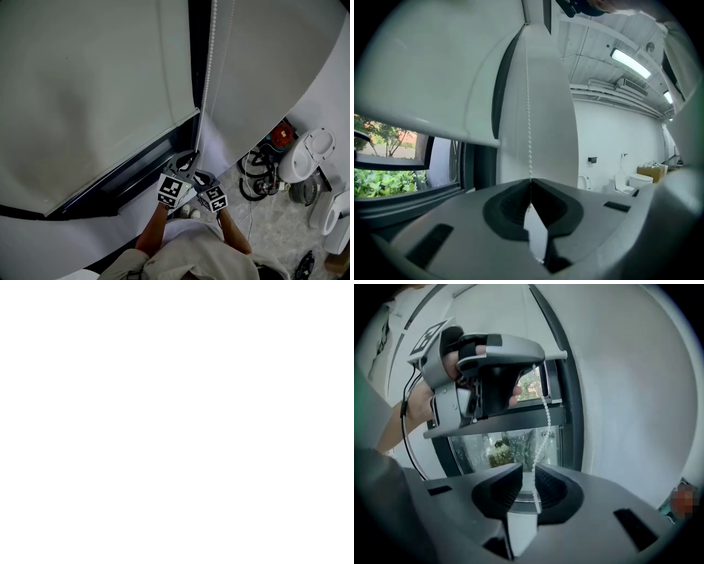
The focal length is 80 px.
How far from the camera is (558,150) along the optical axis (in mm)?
209

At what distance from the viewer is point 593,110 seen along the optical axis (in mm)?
1776

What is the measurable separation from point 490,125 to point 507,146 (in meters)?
0.073

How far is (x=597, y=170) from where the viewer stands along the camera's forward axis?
1.513 metres

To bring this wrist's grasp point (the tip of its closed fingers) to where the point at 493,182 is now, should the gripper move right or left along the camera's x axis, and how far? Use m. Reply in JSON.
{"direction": "left", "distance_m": 0.106}

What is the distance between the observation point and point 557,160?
0.205 metres

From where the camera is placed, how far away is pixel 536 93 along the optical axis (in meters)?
0.246

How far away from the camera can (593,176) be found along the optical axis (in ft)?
4.933

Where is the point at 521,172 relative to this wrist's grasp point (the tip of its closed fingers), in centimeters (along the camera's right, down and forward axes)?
(-2.8, 3.7, 10.3)

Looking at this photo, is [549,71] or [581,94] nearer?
[549,71]

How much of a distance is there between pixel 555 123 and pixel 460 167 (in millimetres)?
263

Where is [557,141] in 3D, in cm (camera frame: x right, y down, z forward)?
(7.4, 0.6, 21.3)

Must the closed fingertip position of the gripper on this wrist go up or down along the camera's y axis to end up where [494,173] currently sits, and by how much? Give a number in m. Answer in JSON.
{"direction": "down", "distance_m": 0.043}

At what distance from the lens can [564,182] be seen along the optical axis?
0.193 metres

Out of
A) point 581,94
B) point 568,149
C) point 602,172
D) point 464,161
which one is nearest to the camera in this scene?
point 464,161

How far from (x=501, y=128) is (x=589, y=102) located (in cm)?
249.6

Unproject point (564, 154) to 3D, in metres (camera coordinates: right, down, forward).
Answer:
(0.092, 0.040, 0.205)

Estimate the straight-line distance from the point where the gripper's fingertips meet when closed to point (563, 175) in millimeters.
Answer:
125

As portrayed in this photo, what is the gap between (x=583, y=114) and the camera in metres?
1.785

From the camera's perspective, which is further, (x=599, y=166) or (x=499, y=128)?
(x=599, y=166)

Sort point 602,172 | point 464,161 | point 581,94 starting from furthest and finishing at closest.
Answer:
point 581,94, point 602,172, point 464,161

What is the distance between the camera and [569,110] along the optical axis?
222 millimetres

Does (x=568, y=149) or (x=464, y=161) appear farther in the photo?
(x=568, y=149)

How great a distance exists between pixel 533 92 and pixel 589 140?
197.9cm

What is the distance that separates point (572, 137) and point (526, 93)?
0.195m

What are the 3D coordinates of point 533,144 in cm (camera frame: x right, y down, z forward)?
(0.9, 1.6, 22.0)

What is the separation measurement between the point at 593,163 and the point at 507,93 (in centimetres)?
211.5
